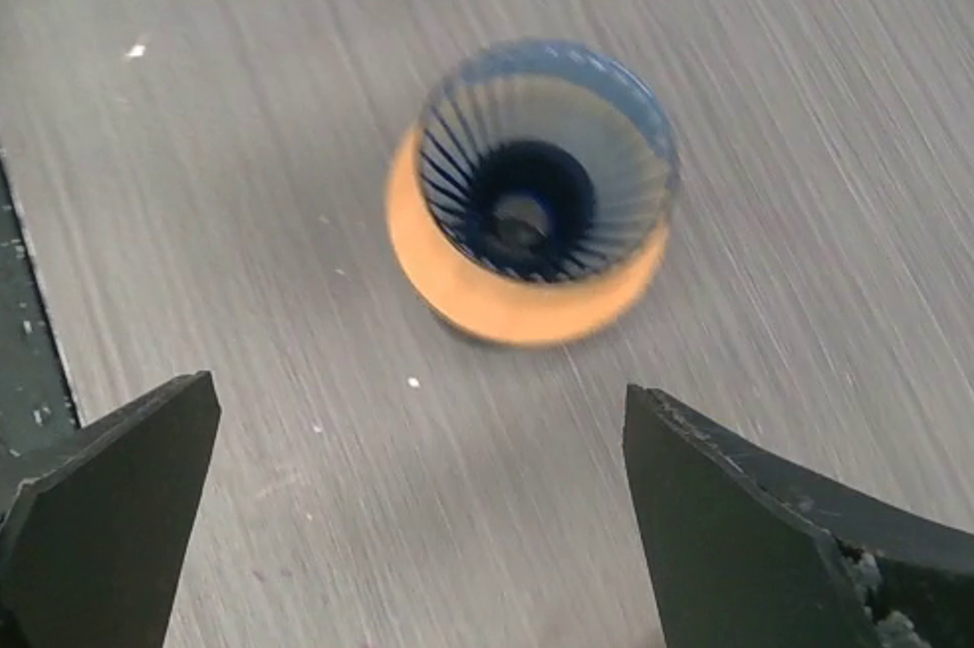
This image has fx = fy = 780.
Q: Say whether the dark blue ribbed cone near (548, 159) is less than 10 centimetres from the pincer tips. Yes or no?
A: no
